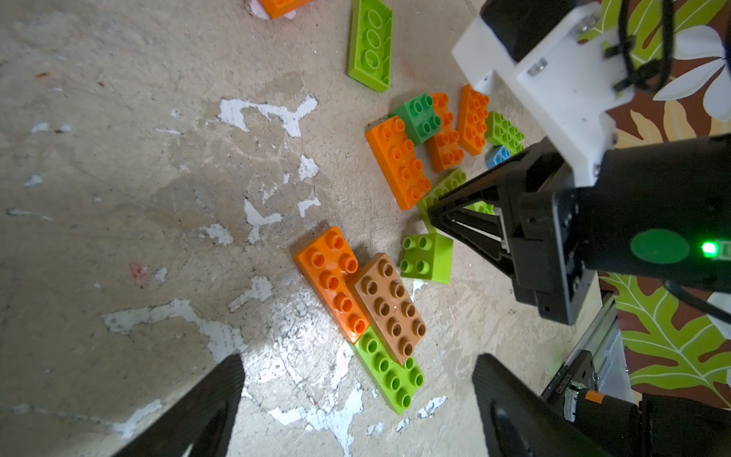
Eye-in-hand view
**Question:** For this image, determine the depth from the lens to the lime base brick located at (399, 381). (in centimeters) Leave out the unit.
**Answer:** 17.3

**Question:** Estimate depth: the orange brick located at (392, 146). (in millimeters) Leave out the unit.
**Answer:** 195

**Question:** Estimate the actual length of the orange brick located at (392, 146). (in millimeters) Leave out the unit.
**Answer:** 62

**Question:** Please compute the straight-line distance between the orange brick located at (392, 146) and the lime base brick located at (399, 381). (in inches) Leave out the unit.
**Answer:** 6.2

